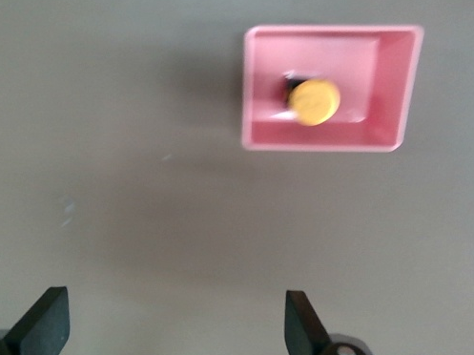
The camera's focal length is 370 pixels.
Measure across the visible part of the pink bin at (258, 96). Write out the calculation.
Physical size ≈ 15.0 cm
Edge pixels: (243, 87), (412, 89)
Apparent size = √((412 − 243)² + (89 − 87)²) = 169 px
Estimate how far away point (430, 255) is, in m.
0.461
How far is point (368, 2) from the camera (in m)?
0.361
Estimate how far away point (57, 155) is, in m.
0.438
